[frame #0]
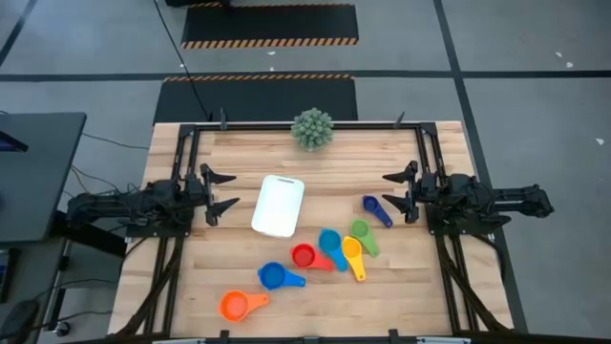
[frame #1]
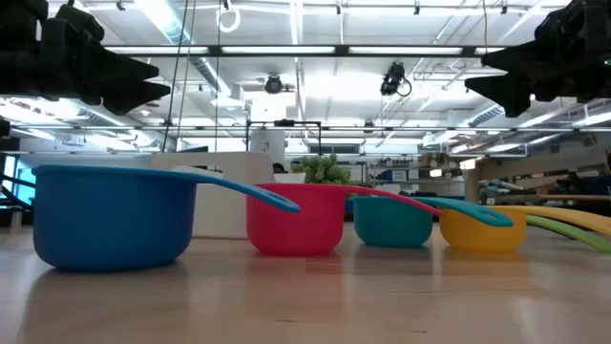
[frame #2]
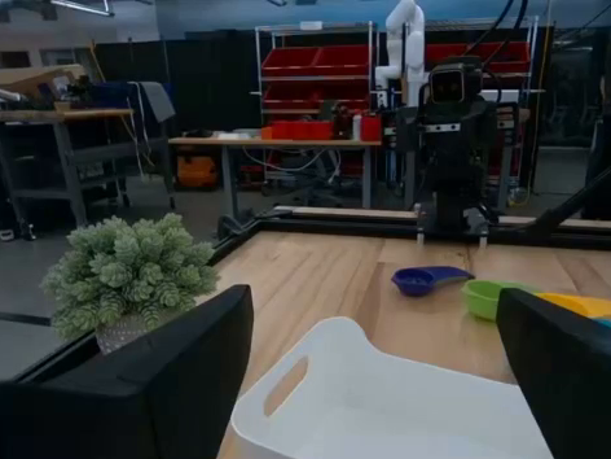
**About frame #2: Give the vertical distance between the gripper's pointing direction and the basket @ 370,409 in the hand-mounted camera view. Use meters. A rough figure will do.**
0.19 down

